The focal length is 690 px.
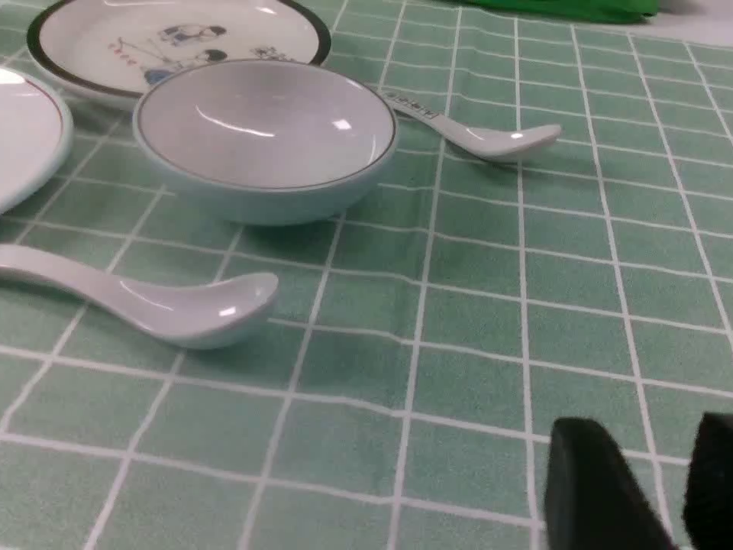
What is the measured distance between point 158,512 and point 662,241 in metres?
0.287

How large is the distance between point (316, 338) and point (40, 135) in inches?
7.67

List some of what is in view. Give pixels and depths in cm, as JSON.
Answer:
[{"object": "bowl", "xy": [266, 141], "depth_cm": 40.2}, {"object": "spoon", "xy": [146, 298], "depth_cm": 30.6}]

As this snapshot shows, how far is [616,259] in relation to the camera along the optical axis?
1.180 ft

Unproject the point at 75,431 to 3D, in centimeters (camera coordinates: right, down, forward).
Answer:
(-10.6, 5.8, 25.9)

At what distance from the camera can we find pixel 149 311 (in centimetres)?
29.7

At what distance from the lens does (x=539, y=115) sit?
47.0 cm

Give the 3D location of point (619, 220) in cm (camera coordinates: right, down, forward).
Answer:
(14.3, -3.1, 38.7)

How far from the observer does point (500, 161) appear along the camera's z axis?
16.40 inches

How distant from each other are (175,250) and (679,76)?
0.416m

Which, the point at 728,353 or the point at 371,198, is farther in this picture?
the point at 371,198

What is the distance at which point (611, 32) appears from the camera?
590mm

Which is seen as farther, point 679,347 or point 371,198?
point 371,198

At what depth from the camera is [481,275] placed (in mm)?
342

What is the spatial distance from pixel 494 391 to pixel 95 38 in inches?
14.62

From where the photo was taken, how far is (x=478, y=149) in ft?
1.366

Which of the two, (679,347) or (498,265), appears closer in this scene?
(679,347)

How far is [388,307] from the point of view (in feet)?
1.051
